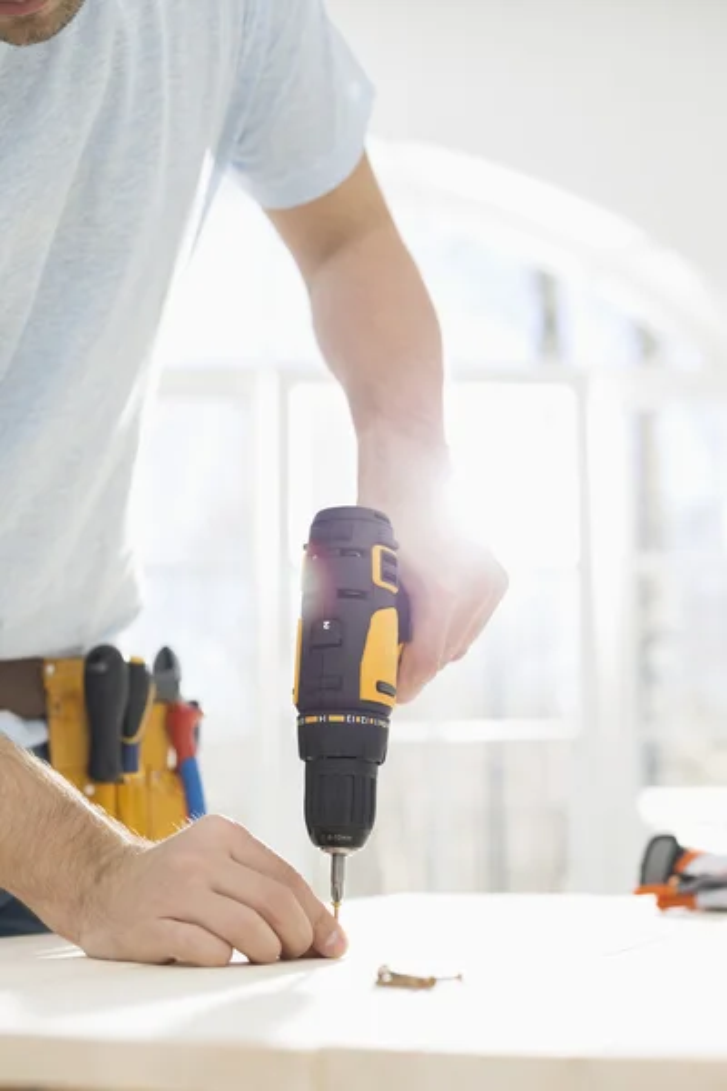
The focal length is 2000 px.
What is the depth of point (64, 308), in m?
1.218
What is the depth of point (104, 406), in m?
1.265
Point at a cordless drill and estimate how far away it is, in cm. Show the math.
Location: (348, 675)
Opposite edges: (337, 911), (355, 508)
Size in the image = √((355 − 337)² + (911 − 508)²) = 403 px
Physical size ≈ 22.6 cm
Depth = focal length × physical size / size in the image = 2000 × 22.6 / 403 = 112.2 cm
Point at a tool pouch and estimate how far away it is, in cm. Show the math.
Location: (133, 790)
Opposite edges: (44, 668), (177, 830)
Size in the image = √((177 − 44)² + (830 − 668)²) = 210 px
Physical size ≈ 14.5 cm
Depth = focal length × physical size / size in the image = 2000 × 14.5 / 210 = 138.1 cm
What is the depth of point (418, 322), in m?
1.414
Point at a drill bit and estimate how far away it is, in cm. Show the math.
Location: (337, 880)
Opposite edges: (337, 919), (338, 853)
Size in the image = √((338 − 337)² + (919 − 853)²) = 66 px
Physical size ≈ 3.7 cm
Depth = focal length × physical size / size in the image = 2000 × 3.7 / 66 = 112.1 cm
